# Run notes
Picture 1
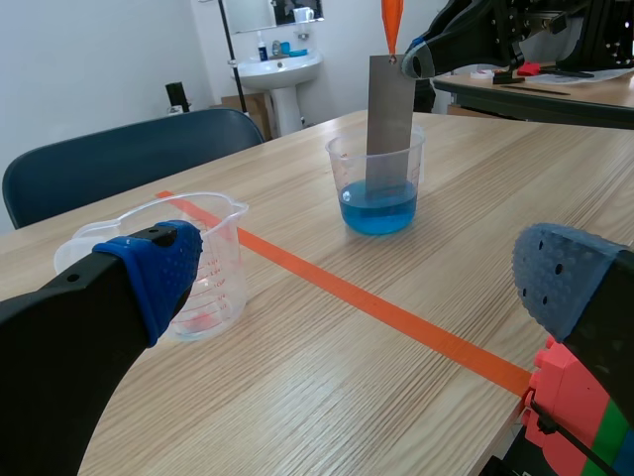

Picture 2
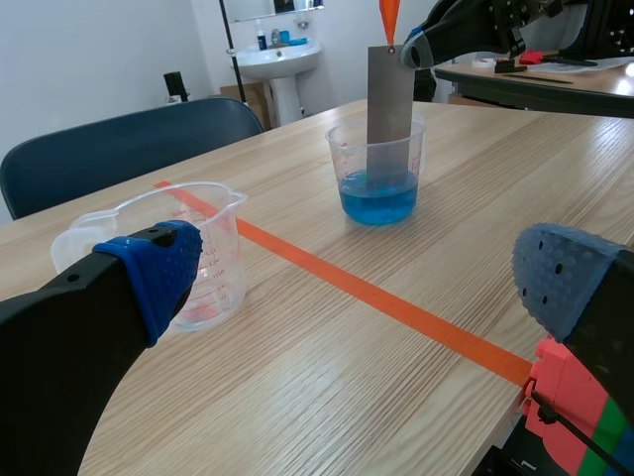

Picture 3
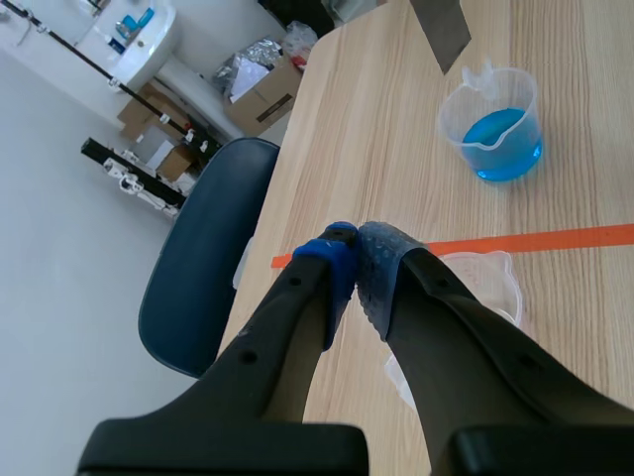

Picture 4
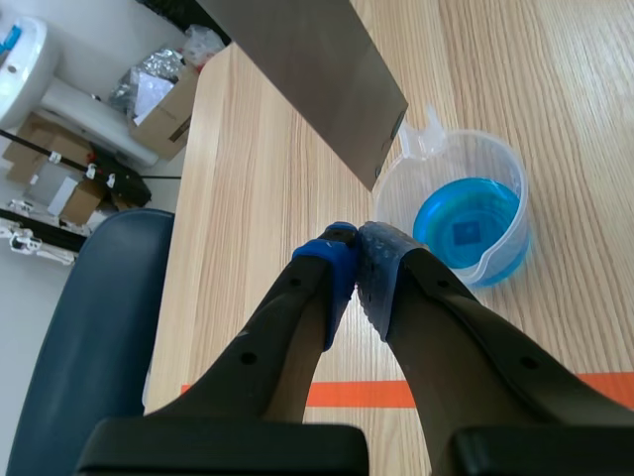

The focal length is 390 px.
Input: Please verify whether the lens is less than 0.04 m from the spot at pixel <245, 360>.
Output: Nope
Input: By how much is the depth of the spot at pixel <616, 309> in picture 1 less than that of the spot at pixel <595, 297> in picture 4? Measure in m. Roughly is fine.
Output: 0.17
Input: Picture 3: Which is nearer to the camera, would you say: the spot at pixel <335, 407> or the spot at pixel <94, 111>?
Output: spot at pixel <335, 407>
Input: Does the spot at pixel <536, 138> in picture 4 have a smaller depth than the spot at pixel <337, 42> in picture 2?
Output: Yep
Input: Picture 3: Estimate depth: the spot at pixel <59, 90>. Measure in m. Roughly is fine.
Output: 2.21
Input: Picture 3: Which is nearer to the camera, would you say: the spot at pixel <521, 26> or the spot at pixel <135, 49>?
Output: spot at pixel <521, 26>
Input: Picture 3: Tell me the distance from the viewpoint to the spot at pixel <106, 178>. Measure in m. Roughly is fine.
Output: 1.89
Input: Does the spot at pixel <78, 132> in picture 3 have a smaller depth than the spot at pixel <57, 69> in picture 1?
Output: Nope
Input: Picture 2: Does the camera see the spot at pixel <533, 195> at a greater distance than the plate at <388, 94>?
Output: Yep
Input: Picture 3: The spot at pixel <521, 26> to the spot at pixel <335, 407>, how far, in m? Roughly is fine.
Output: 0.54
